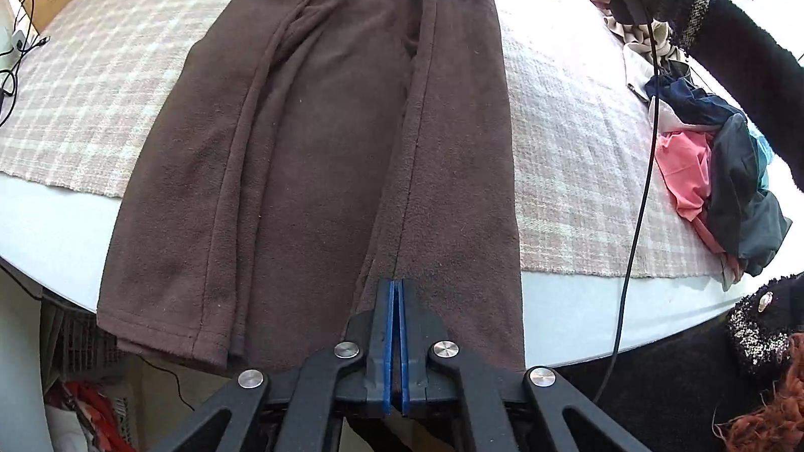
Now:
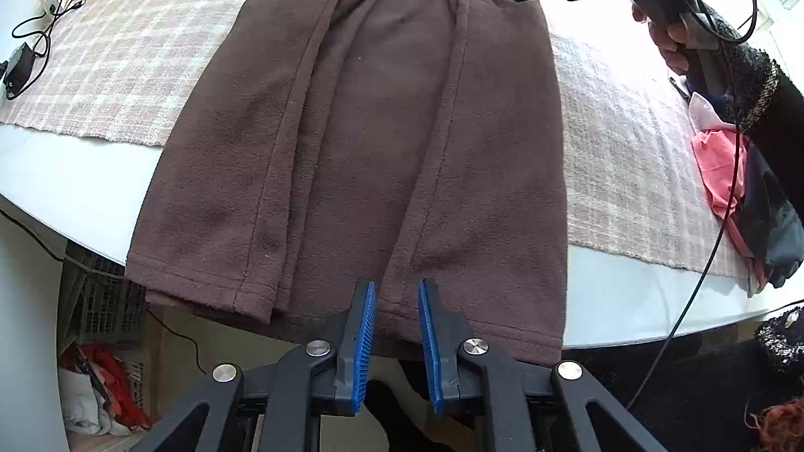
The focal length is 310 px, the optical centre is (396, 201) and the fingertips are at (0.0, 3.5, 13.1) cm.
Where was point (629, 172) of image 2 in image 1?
[582, 189]
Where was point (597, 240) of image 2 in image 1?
[550, 263]
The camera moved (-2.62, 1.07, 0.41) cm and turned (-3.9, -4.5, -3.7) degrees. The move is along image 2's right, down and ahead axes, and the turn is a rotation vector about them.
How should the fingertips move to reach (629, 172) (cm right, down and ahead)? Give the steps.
In image 1: (582, 189)
Lens distortion: too large to triangulate
Depth by eye ≈ 23.0 cm
Right of the camera ≈ 21.8 cm
Down from the camera ≈ -2.7 cm
Offset = (right, down, depth) - fingertips = (21.8, -2.7, 23.0) - (0.0, 3.5, 13.1) = (21.8, -6.2, 9.9) cm
Would the fingertips close on that exact spot? no
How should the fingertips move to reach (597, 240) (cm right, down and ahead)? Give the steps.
In image 1: (550, 263)
Lens distortion: too large to triangulate
Depth by eye ≈ 19.8 cm
Right of the camera ≈ 15.2 cm
Down from the camera ≈ 3.0 cm
Offset = (right, down, depth) - fingertips = (15.2, 3.0, 19.8) - (0.0, 3.5, 13.1) = (15.2, -0.5, 6.7) cm
Would the fingertips close on that exact spot? no
